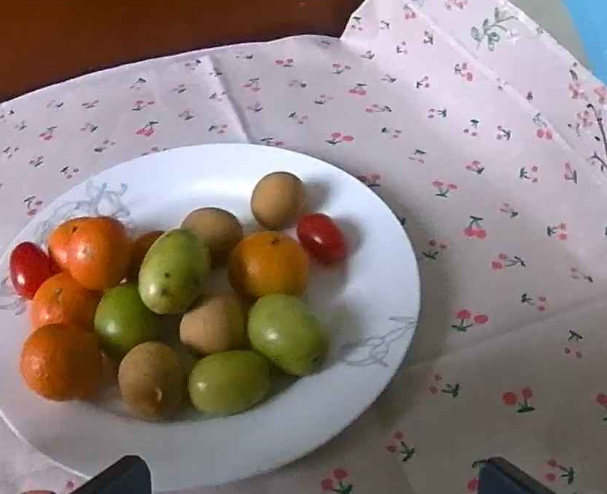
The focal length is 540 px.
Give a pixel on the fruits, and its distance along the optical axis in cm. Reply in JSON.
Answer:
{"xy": [173, 275], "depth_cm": 19.6}

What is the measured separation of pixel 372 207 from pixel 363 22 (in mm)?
223

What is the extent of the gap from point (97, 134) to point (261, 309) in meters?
0.214

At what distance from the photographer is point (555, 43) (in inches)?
10.02

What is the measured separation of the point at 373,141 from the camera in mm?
337

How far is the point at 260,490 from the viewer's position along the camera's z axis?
177 millimetres

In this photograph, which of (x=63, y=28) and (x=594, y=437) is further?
(x=63, y=28)

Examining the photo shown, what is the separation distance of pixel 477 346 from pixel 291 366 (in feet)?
0.269

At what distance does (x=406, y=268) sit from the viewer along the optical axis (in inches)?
9.34

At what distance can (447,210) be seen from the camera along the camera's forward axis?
290 millimetres

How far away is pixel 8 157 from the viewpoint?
0.334m

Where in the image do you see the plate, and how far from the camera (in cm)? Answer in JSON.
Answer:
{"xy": [380, 289], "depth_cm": 23.3}

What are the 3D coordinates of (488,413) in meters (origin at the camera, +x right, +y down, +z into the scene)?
(0.073, 0.064, 0.199)

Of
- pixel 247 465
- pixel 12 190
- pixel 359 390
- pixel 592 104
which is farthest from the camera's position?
pixel 12 190

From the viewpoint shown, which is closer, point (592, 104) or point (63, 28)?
point (592, 104)

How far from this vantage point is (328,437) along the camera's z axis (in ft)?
0.587

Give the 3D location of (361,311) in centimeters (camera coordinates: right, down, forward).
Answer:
(2.4, 2.7, 22.6)

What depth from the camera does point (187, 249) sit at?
0.663 ft

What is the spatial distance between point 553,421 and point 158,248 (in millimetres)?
170
